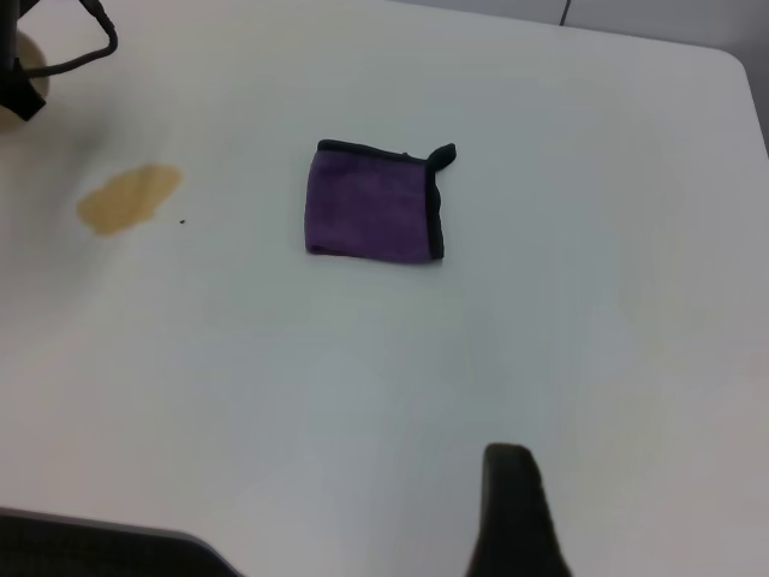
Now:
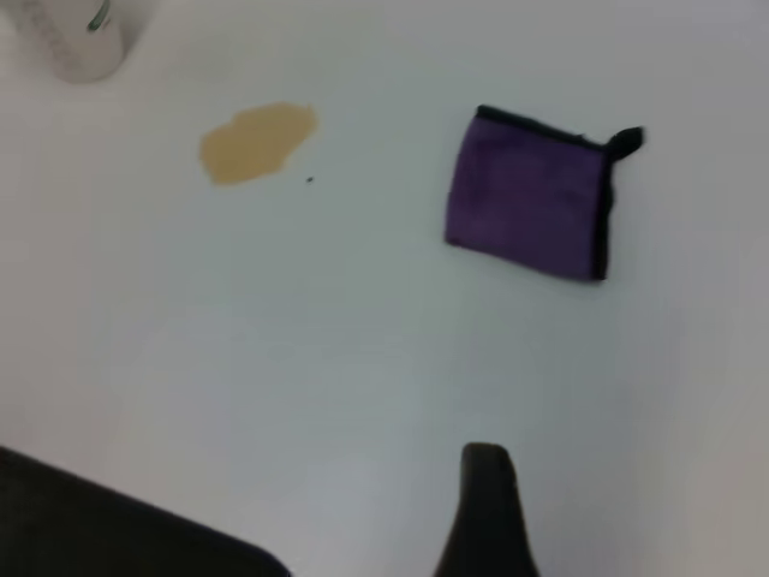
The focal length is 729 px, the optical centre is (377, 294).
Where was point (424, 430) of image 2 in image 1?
[316, 400]
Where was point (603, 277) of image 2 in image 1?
[441, 255]
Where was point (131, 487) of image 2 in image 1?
[52, 497]
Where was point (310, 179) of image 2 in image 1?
[182, 222]
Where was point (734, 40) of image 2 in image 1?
[510, 77]
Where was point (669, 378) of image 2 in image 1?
[509, 324]
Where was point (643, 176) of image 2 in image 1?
[459, 181]
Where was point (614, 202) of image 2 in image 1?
[440, 202]
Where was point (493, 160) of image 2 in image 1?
[336, 182]
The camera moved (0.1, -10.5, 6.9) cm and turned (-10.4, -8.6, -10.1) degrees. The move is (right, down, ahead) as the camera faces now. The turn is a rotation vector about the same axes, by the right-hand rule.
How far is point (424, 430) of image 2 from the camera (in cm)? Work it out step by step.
In image 1: (316, 400)
Lens distortion: small
Without the rotation = (316, 400) rotated by (10.4, 8.6, 10.1) degrees = (420, 265)
Shift in y = 265 - 430 = -165 px
Pixels from centre = 265 - 294 = -29 px
Depth = (focal length * move down - pixels from centre * move ahead) / shift = (729 * (-10.5) - (-29) * 6.9) / (-165) = (-7654.5 - (-200.1)) / (-165) = -7454.4 / (-165) = 45.2 cm
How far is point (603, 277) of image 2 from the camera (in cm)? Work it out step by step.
In image 1: (441, 255)
Lens distortion: small
Without the rotation = (441, 255) rotated by (10.4, 8.6, 10.1) degrees = (575, 140)
Shift in y = 140 - 277 = -137 px
Pixels from centre = 140 - 294 = -154 px
Depth = (focal length * move down - pixels from centre * move ahead) / shift = (729 * (-10.5) - (-154) * 6.9) / (-137) = (-7654.5 - (-1062.6)) / (-137) = -6591.9 / (-137) = 48.1 cm
